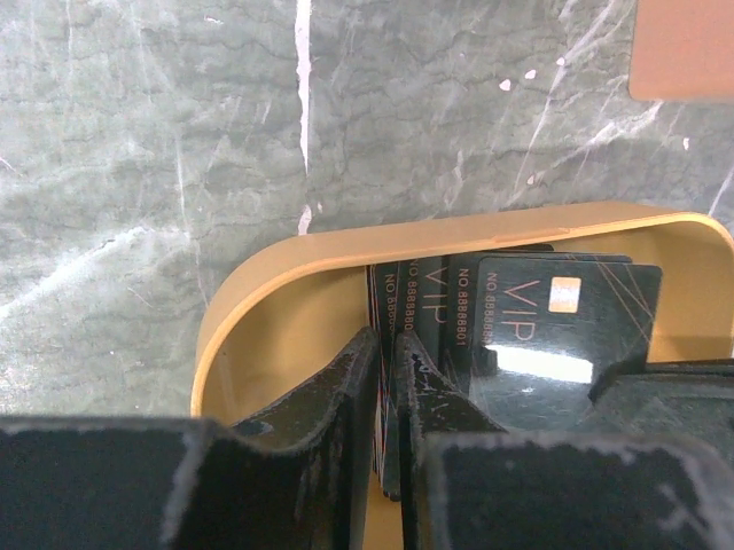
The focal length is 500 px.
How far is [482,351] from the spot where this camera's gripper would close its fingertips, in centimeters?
3.0

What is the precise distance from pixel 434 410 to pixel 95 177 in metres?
0.113

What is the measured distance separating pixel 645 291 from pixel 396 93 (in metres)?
0.097

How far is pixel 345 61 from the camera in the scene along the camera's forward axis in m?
0.151

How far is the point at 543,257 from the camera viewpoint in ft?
0.470

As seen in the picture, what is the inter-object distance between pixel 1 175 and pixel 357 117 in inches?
3.78

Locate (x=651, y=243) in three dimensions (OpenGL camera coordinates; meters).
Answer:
(0.115, 0.013, -0.191)

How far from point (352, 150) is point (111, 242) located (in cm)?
7.5

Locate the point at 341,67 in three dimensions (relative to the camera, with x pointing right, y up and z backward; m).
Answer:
(-0.007, 0.063, -0.151)

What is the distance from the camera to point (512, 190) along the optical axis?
0.179 metres

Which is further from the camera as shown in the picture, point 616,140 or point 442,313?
point 616,140

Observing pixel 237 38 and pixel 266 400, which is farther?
pixel 266 400

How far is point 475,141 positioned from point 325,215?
0.058 metres

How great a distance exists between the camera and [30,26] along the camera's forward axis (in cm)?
12.7

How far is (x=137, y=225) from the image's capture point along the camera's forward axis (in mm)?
146

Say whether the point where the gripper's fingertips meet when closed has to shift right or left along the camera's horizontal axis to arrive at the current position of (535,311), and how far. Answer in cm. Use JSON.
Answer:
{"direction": "right", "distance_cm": 4.4}

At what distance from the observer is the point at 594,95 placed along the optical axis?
179mm

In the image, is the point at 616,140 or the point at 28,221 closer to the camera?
the point at 28,221

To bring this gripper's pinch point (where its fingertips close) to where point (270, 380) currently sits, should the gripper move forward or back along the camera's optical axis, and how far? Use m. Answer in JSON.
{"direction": "forward", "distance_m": 0.021}

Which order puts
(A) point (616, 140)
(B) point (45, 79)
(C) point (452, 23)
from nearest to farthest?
(B) point (45, 79)
(C) point (452, 23)
(A) point (616, 140)

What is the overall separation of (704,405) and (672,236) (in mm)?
75

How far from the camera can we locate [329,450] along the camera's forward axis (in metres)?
0.065

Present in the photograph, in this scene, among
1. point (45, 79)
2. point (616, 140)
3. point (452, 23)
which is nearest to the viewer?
point (45, 79)

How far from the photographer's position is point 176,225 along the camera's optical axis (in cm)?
14.9

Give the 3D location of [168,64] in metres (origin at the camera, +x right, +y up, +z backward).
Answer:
(-0.053, 0.057, -0.138)

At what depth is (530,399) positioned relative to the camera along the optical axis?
15.0 centimetres

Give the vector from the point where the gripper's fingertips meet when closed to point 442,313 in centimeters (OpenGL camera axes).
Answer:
(1.8, 0.6, -0.5)
